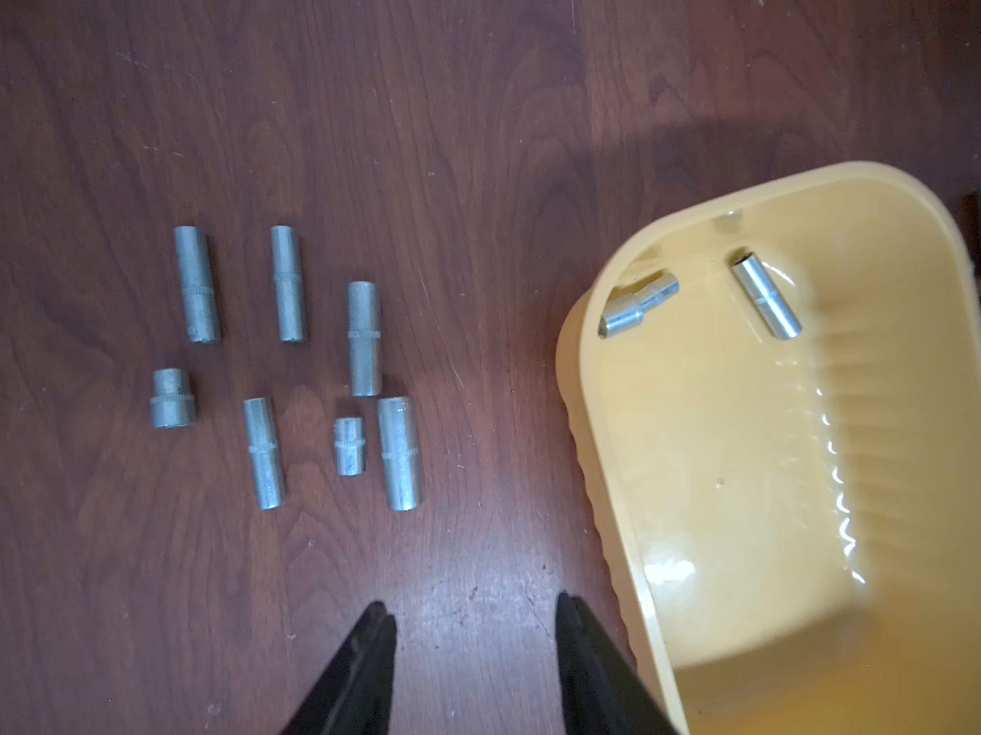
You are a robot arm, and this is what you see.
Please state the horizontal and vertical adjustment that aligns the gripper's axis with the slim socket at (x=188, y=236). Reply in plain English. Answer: 0.126 m to the left and 0.057 m up to line up with the slim socket at (x=188, y=236).
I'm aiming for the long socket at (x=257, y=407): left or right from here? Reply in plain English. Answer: Left, judging by the image.
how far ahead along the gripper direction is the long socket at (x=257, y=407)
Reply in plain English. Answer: I'd say 0.094 m.
